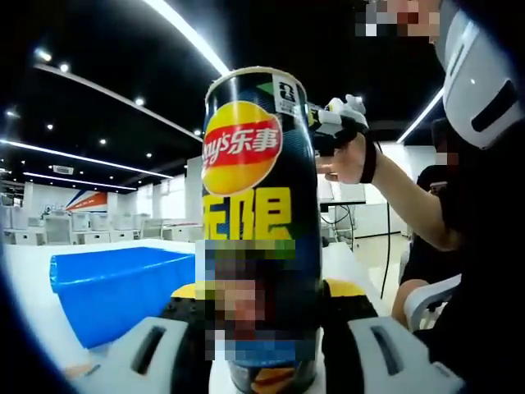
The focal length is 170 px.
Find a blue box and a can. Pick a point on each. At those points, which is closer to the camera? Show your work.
Blue box: at (139, 289), depth ~ 13.6 cm
Can: at (259, 176), depth ~ 6.6 cm
Depths: 6.6 < 13.6
Closer to the camera: can
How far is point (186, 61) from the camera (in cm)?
159.9
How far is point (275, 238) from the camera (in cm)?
6.5
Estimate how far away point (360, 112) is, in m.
0.253
